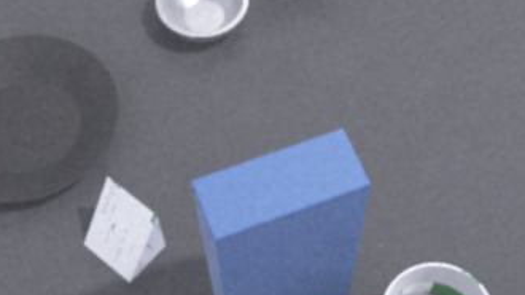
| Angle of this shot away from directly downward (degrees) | 30° |
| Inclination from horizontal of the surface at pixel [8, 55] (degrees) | 28° |
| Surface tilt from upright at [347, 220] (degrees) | 0° |
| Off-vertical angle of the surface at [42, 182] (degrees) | 63° |
